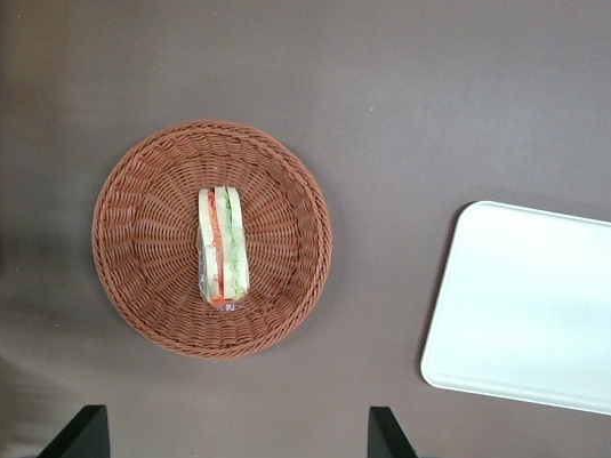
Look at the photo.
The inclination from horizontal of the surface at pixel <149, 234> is 2°.
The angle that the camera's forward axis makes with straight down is 8°.
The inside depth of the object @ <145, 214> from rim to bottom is 4.5 centimeters.
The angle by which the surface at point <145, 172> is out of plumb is 31°.
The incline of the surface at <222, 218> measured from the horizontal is 50°.
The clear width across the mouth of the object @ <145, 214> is 27.4 centimeters.
